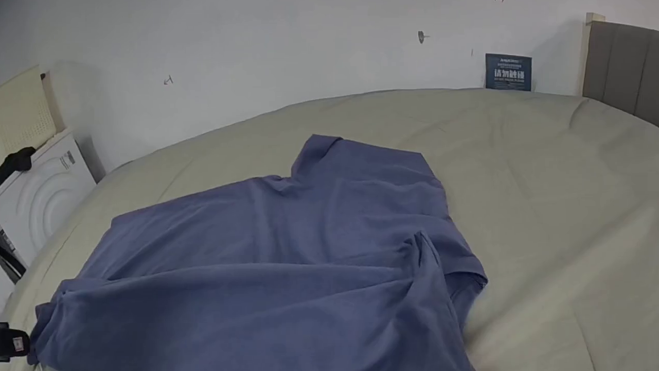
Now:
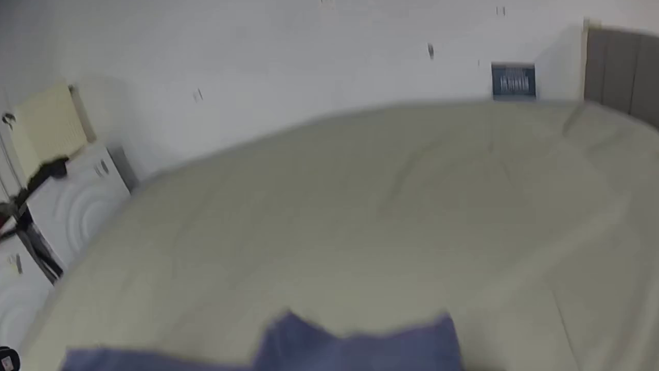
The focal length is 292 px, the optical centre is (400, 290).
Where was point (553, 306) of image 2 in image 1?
[582, 349]
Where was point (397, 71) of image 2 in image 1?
[384, 57]
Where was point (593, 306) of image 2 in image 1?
[629, 347]
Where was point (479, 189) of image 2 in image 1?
[477, 186]
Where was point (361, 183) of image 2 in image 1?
hidden
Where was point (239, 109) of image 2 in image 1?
[212, 94]
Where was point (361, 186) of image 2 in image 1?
hidden
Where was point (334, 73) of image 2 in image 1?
[315, 57]
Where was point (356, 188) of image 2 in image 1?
hidden
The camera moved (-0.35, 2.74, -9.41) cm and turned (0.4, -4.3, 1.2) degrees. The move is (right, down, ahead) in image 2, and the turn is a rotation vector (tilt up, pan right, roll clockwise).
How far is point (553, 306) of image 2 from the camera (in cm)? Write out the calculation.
Match in image 1: (582, 349)
Lens distortion: too large to triangulate
Estimated depth ≈ 27.9 cm
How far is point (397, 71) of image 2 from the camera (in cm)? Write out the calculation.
Match in image 1: (384, 57)
Lens distortion: too large to triangulate
Estimated depth ≈ 88.7 cm
